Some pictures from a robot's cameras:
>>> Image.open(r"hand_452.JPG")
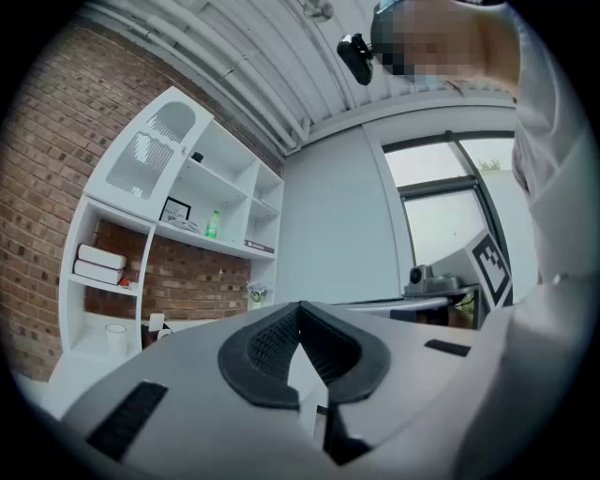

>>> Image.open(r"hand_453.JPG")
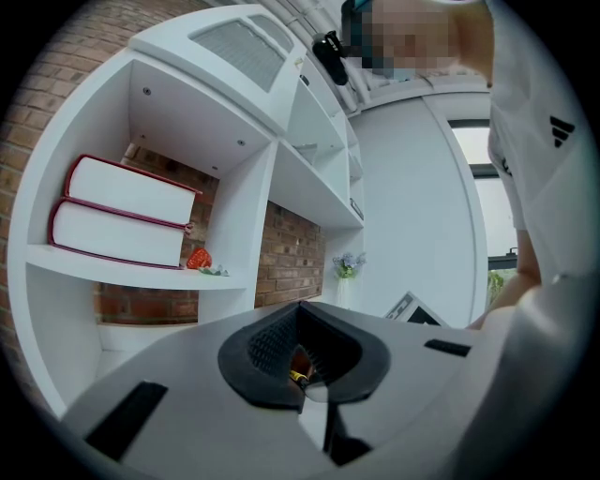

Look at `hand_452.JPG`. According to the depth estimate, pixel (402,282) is 73 cm from the camera.
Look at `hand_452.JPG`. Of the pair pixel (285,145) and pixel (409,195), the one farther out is pixel (285,145).
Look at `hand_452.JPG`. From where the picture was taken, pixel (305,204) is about 134 cm away.
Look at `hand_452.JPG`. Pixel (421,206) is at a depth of 101 cm.
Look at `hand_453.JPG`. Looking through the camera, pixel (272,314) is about 9 cm away.
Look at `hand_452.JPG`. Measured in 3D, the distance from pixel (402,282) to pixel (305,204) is 103 cm.
